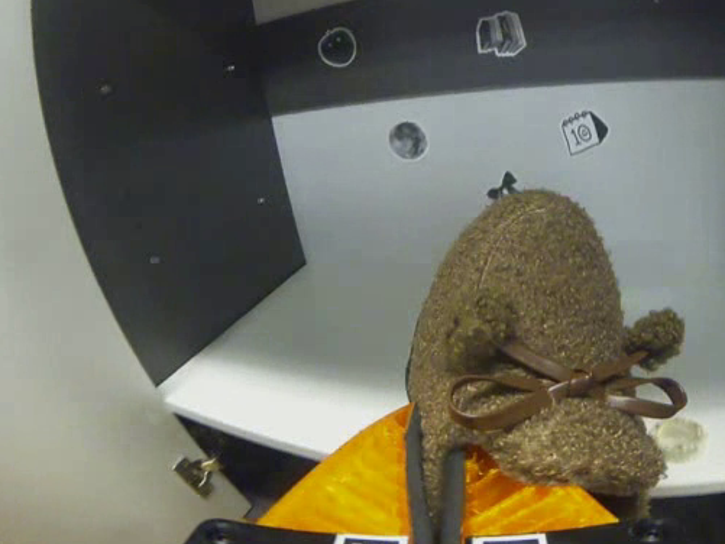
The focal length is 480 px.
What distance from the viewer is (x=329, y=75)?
1.446 ft

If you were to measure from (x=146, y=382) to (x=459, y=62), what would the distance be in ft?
1.40

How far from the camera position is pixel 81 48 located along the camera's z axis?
0.27 meters

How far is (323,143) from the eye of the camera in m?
0.49

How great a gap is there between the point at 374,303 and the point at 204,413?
0.677ft

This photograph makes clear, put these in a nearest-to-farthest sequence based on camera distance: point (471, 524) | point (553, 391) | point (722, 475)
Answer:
point (471, 524)
point (553, 391)
point (722, 475)

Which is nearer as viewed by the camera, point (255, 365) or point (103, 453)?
point (103, 453)

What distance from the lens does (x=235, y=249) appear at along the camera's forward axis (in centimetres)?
46.6

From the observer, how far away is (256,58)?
459 mm

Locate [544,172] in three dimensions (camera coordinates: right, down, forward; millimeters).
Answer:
(171, -104, 400)

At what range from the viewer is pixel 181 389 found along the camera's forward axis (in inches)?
14.52

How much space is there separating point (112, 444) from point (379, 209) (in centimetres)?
38.2

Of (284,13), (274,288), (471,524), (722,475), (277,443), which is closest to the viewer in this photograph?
(471,524)

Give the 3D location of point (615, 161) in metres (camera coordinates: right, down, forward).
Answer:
(0.230, -0.111, 0.363)

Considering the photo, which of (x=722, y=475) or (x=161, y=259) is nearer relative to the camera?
(x=722, y=475)

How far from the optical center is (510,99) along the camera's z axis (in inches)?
14.84

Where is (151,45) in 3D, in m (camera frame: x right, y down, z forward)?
(-0.197, -0.216, 0.332)

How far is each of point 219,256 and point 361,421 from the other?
23.8cm

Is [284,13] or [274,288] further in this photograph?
[274,288]

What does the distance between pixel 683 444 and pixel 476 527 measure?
0.21 m

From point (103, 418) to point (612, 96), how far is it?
0.53 metres

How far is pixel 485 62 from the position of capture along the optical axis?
0.37 metres

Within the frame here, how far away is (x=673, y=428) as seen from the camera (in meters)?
0.22
